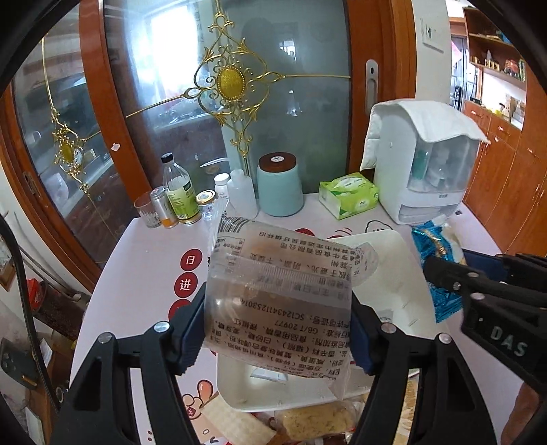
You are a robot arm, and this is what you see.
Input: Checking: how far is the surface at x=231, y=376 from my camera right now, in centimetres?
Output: Close to 23.3 cm.
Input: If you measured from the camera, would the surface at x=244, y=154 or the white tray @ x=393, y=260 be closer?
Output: The closer one is the white tray @ x=393, y=260.
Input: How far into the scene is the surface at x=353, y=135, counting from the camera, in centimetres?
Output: Its depth is about 49.6 cm.
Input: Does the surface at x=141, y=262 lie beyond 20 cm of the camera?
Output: Yep
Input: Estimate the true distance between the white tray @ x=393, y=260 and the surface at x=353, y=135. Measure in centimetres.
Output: roughly 34.8 cm
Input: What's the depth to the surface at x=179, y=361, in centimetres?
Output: That's 6.1 cm.
